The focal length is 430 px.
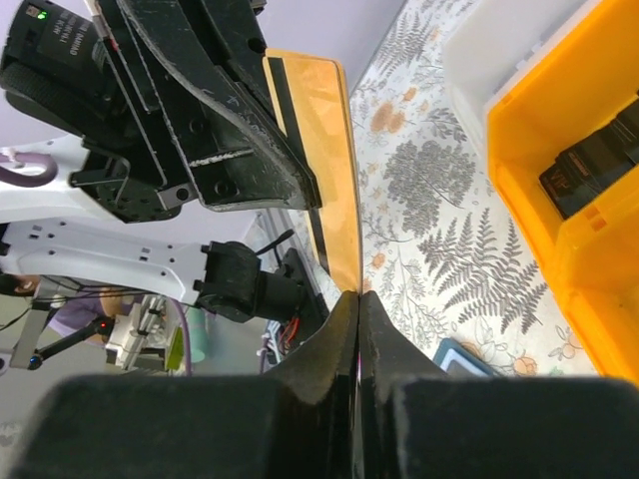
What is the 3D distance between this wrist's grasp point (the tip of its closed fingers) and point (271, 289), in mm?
436

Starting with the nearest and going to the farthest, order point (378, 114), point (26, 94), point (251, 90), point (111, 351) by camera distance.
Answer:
1. point (251, 90)
2. point (26, 94)
3. point (378, 114)
4. point (111, 351)

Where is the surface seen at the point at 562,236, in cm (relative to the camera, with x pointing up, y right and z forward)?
(0.2, 13.4, 22.5)

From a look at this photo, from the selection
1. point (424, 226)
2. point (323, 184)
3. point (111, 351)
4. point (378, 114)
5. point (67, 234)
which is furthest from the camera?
point (111, 351)

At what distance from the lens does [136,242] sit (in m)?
0.509

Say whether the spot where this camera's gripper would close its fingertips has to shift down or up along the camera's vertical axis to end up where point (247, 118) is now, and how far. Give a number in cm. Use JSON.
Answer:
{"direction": "up", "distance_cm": 6.6}

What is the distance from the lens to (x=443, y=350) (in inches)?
14.17

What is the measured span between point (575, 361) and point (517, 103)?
7.07 inches

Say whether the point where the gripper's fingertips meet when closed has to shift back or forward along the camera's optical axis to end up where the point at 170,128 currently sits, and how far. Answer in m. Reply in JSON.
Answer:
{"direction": "forward", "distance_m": 0.055}

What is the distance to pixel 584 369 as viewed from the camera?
0.866ft

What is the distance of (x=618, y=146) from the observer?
0.275 metres

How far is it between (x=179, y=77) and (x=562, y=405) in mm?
184

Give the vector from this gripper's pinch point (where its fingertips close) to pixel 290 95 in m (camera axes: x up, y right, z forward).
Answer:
(0.069, -0.024, 0.001)

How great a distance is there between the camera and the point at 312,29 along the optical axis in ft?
2.350

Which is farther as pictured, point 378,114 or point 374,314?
point 378,114

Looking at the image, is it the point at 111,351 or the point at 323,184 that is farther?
the point at 111,351

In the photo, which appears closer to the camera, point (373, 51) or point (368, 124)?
point (368, 124)

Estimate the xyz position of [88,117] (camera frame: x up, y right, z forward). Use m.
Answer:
(0.072, -0.136, 0.269)

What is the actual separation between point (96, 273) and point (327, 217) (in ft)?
1.384

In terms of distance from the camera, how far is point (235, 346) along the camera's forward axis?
0.775 metres

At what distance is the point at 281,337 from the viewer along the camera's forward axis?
2.036 feet

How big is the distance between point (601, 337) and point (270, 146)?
0.202 meters

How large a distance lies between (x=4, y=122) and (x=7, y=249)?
33.8 centimetres

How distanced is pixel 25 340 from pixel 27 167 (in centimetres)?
65.3

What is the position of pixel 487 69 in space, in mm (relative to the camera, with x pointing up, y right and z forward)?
(157, 155, 385)

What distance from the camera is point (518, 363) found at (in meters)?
0.305

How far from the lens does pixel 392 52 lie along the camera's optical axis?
2.028 ft
